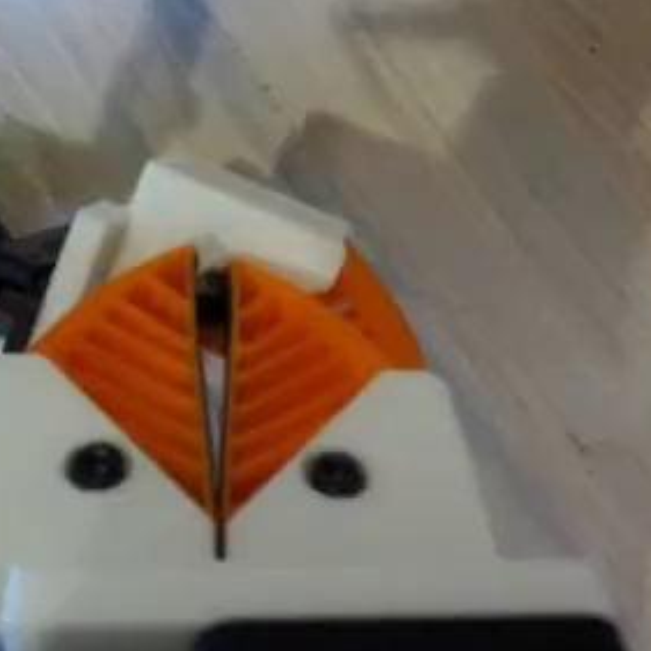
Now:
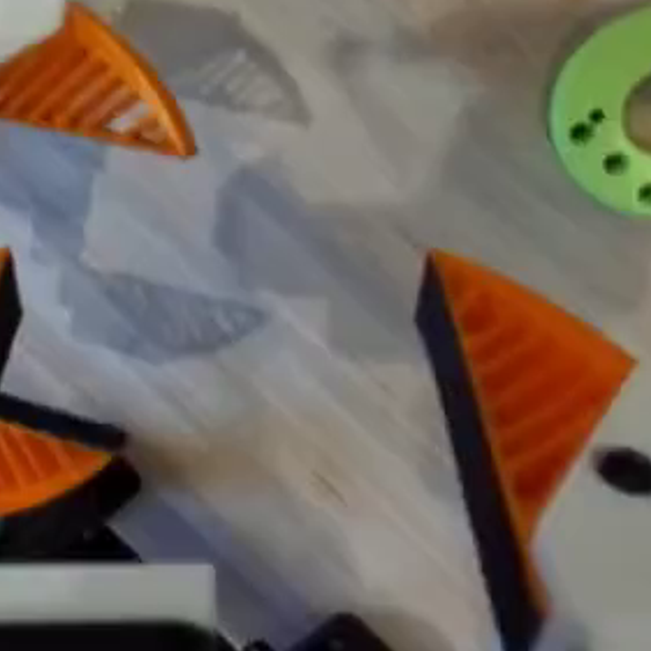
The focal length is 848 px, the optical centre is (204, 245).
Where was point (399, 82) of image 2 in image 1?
[605, 272]
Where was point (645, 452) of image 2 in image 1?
on the gripper
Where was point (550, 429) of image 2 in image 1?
on the gripper
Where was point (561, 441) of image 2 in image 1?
on the gripper
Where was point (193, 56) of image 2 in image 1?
[372, 191]
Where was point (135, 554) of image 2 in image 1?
out of view
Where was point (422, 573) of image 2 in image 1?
out of view
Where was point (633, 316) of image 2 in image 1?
out of view
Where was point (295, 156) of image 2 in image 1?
[465, 322]
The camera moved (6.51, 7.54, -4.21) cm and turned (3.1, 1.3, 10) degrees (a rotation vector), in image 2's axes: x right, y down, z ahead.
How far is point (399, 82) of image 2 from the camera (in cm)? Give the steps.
Match in image 1: (605, 272)
Lens distortion: small
Without the rotation = (605, 272) rotated by (-3.1, -1.3, -10) degrees = (585, 249)
Shift in x = 585 - 399 = 186 px
Pixels from centre = 585 - 204 = 381 px
Depth = (focal length * move right - pixels from centre * move ahead) / shift = (848 * 6.51 - 381 * (-4.21)) / 186 = (5520.48 - (-1604.01)) / 186 = 7124.49 / 186 = 38.3 cm
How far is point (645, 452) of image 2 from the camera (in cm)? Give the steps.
Match in image 1: it moves with the camera, so can't triangulate
Depth by eye: about 10.5 cm
